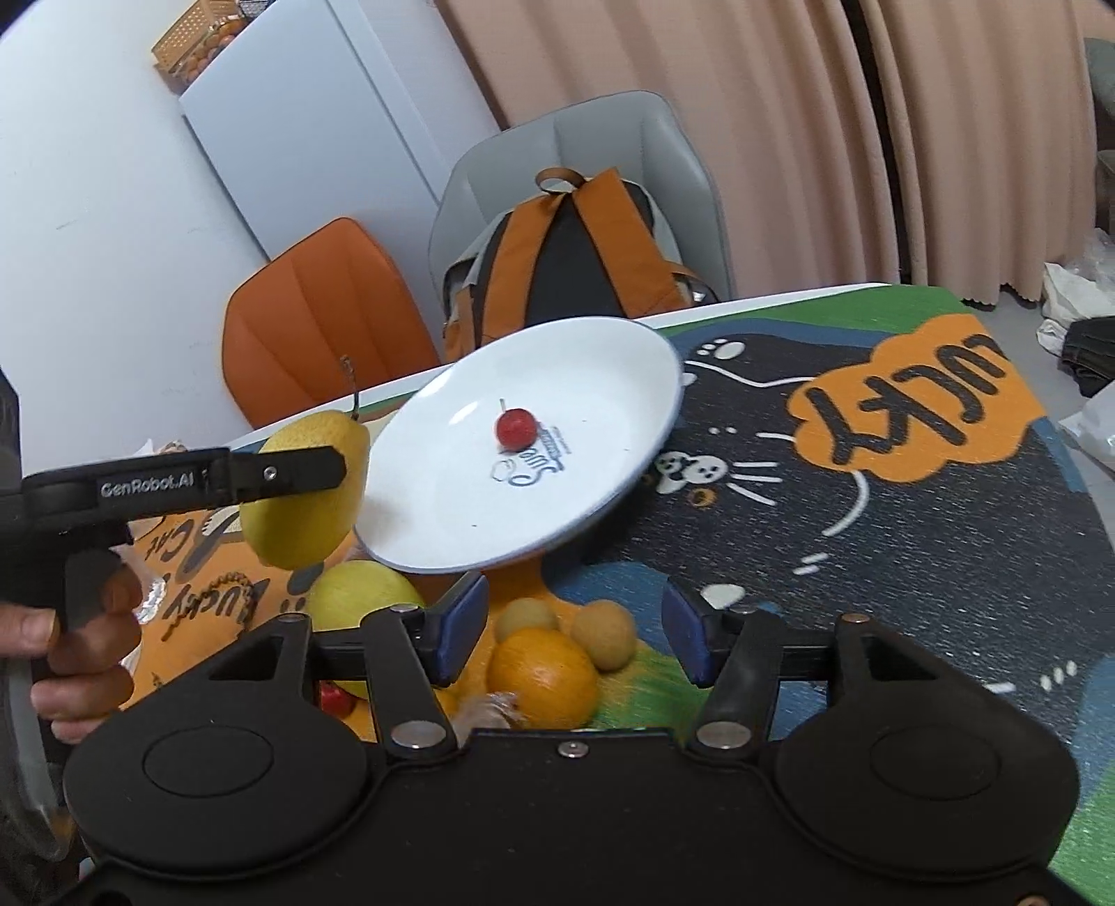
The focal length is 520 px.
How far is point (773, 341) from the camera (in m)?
0.318
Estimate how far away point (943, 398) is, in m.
0.227
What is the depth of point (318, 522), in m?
0.216
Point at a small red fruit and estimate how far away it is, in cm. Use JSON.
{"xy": [516, 429], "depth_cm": 31.4}
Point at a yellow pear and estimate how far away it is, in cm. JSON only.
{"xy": [292, 533], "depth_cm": 21.1}
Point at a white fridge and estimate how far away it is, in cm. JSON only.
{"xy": [339, 108], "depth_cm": 80.3}
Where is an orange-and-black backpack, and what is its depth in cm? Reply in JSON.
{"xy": [578, 253], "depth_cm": 62.3}
